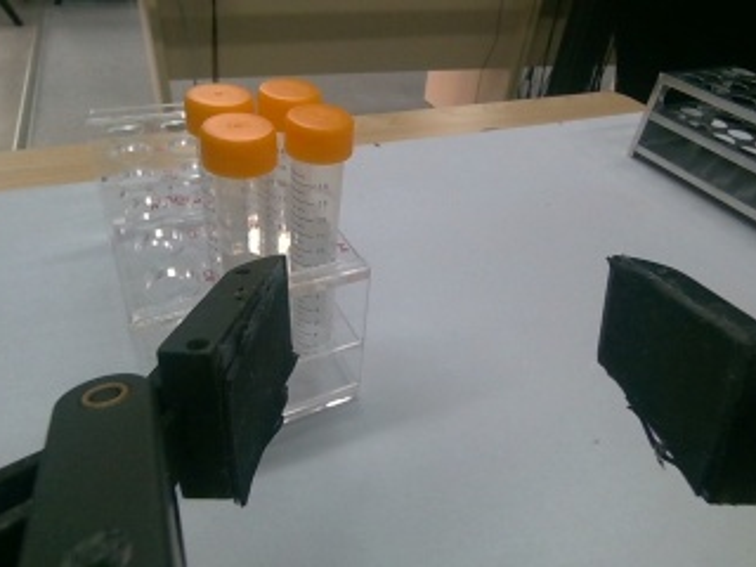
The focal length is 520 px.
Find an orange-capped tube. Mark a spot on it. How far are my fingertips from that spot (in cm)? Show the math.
Where the fingertips would meet: at (439, 292), depth ≈ 11.2 cm
Orange-capped tube: at (216, 100), depth ≈ 15.6 cm
Ahead = object depth − fingertip depth = 15.6 − 11.2 = 4.4 cm
Right of the fingertips ≈ -6.4 cm
Down from the fingertips ≈ -5.8 cm
Distance = √(ahead² + right² + down²) = √(4.4² + (-6.4)² + (-5.8)²) = 9.7 cm
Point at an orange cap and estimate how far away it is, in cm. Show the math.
Location: (237, 135)
Edges: (201, 146), (275, 146)
Span in pixels = 275 − 201 = 74 px
Real span ≈ 2.0 cm
Distance from the camera = focal length × real span / span in pixels = 520 × 2.0 / 74 = 14.1 cm
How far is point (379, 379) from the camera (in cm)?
23.4
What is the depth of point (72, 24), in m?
2.666
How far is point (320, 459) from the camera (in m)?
0.201
